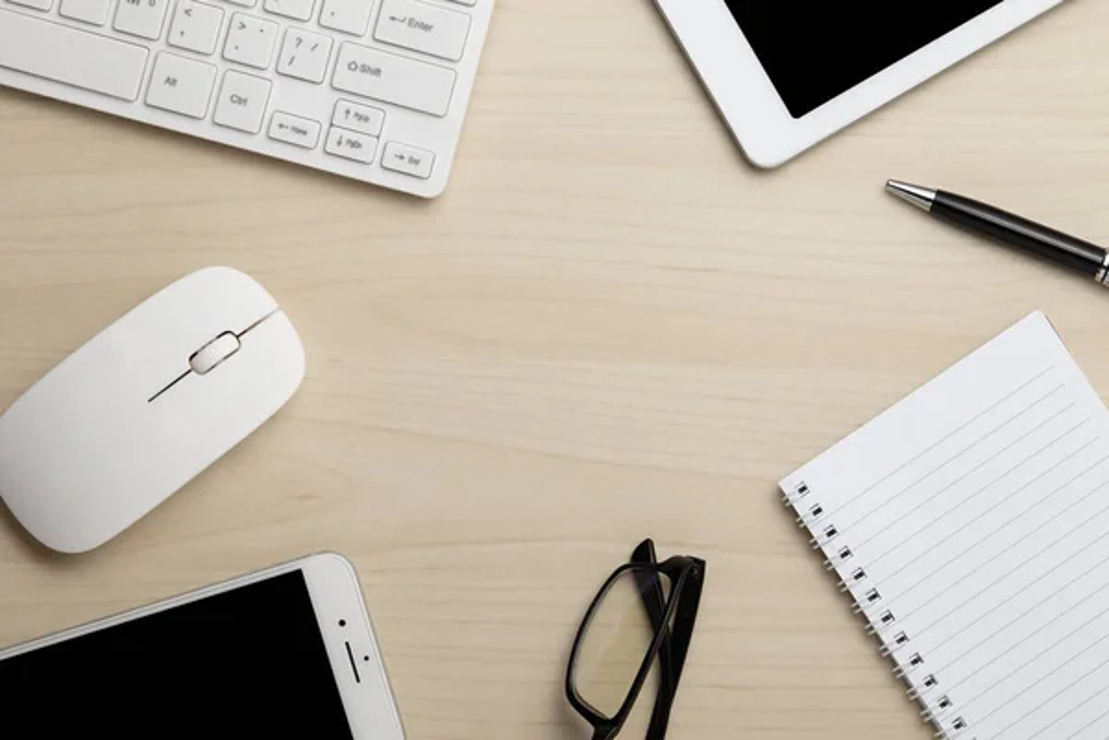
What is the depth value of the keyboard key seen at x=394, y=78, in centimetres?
The z-distance from the camera to the keyboard key seen at x=394, y=78 is 59.2 cm.
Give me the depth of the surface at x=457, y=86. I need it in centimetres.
Seen from the camera, the surface at x=457, y=86 lies at a depth of 59.4 cm.
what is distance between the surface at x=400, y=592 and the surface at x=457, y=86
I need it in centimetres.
Taking depth into account, the surface at x=400, y=592 and the surface at x=457, y=86 are 16.3 cm apart.
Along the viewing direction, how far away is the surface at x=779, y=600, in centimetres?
The distance between the lens and the surface at x=779, y=600 is 60.3 cm.
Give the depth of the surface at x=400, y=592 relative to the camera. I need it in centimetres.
The estimated depth of the surface at x=400, y=592 from the camera is 60.1 cm.
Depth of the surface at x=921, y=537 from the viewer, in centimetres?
The surface at x=921, y=537 lies at roughly 59.9 cm from the camera.
